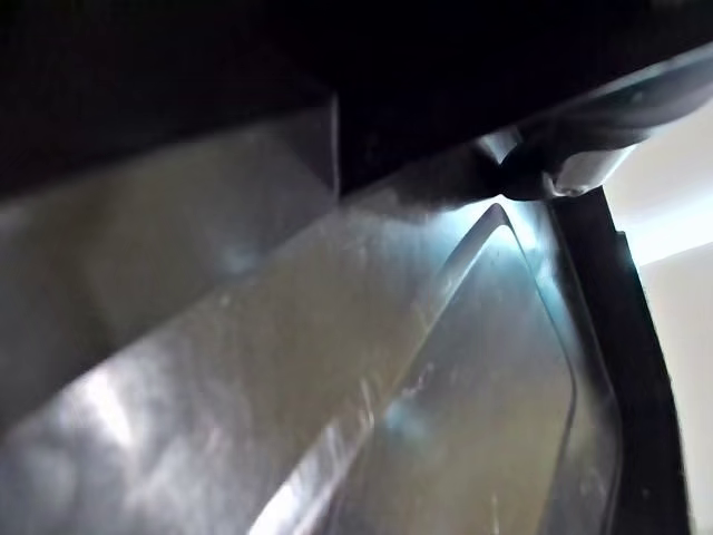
How far apart, point to point, are the spot at (198, 263) and the spot at (231, 22)?
(1) 4.6 cm (2) 7.9 cm
=> 1
Depth reading at the spot at (471, 465)?
(1) 4.8 cm (2) 2.5 cm (3) 1.3 cm (4) 9.1 cm
=> 4
Is the gap between the camera and the spot at (12, 162) smaller than 9 cm?
(1) Yes (2) No
=> 1
what is distance of the spot at (241, 19) to the camera
(1) 13.1 cm (2) 6.4 cm (3) 27.0 cm (4) 3.1 cm
=> 2
quick q: the spot at (256, 499) under 2.3 cm from the cam?
(1) No (2) Yes
=> 1
How much distance separates the camera from the spot at (251, 270)?
(1) 1.8 cm (2) 3.8 cm (3) 2.6 cm (4) 5.6 cm
=> 4
